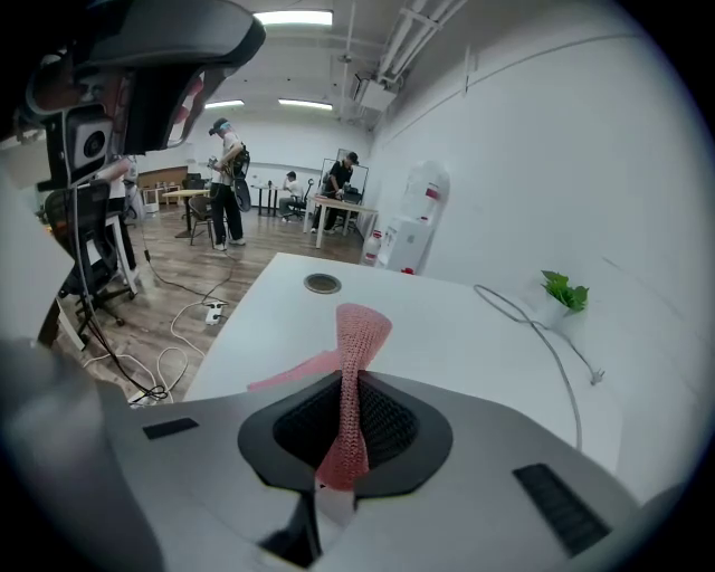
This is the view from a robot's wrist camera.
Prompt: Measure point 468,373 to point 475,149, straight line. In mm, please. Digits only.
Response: 1354

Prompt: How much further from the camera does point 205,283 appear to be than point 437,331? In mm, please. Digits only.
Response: 1108

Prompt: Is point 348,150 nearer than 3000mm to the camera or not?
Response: no

